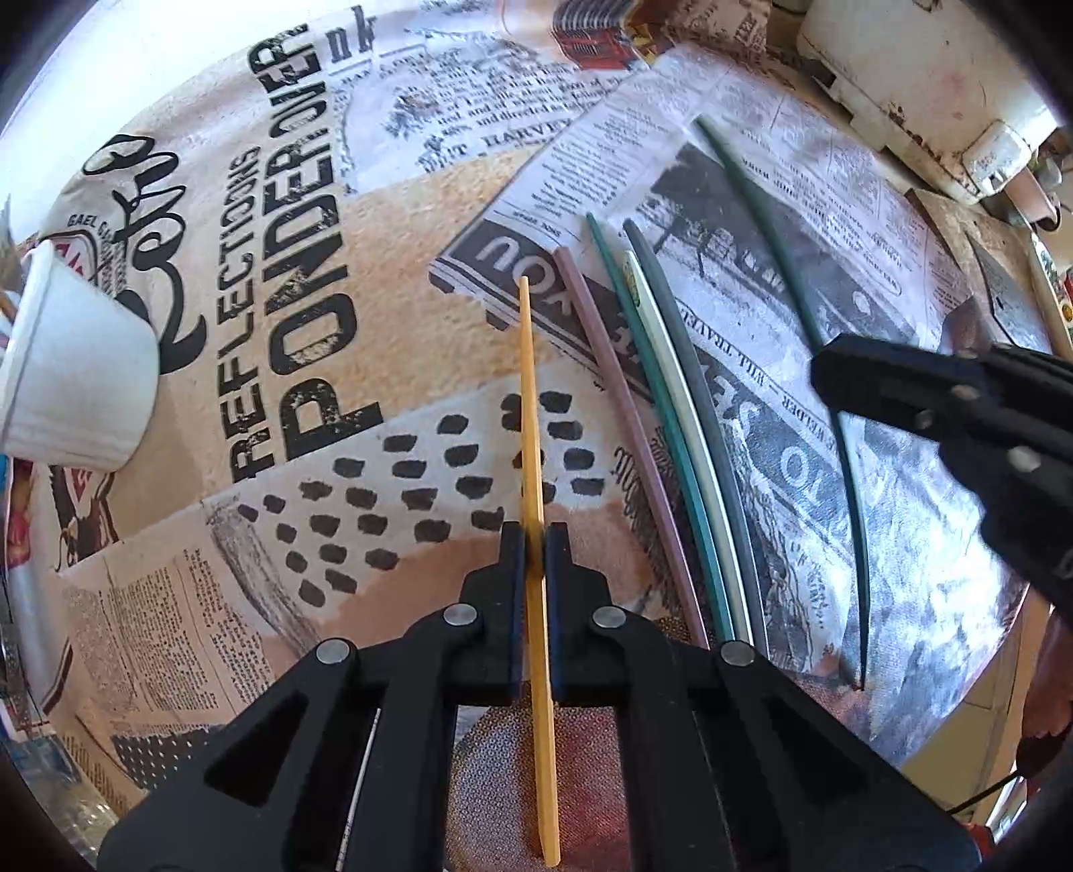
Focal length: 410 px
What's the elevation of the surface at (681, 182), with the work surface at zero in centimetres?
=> Around 0.0 cm.
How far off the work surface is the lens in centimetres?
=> Around 13.2 cm.
